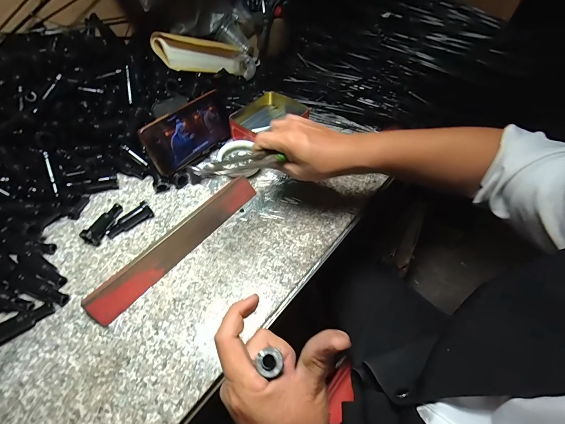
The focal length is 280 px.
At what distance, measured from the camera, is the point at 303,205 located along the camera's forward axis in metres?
0.44

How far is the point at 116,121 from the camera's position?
0.46 meters

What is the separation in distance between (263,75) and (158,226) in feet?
1.40

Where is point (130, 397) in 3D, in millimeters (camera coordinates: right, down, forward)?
(-151, 184, 283)

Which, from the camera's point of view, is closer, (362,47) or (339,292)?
(339,292)

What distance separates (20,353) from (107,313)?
9.2 centimetres

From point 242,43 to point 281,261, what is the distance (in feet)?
1.99

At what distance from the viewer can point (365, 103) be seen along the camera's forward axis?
22.49 inches

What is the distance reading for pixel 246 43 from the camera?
721 millimetres

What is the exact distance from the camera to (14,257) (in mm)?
377

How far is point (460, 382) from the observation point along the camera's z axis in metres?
0.22

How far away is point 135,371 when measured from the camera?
0.976ft

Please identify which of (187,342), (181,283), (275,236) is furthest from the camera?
(275,236)

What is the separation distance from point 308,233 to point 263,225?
6.5 centimetres

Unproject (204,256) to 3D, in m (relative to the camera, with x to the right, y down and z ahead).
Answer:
(-0.105, 0.060, 0.384)

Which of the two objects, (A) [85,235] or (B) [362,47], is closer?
(A) [85,235]

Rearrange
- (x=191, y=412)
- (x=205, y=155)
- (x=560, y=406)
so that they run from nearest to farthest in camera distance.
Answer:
(x=560, y=406)
(x=191, y=412)
(x=205, y=155)

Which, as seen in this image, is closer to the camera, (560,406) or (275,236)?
(560,406)

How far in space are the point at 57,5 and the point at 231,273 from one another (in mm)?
551

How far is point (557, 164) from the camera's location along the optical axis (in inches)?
10.71

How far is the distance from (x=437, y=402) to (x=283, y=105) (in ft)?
1.67

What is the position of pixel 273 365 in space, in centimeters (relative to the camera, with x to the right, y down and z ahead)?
(-0.6, 10.4, 19.4)

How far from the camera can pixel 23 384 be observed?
11.42 inches
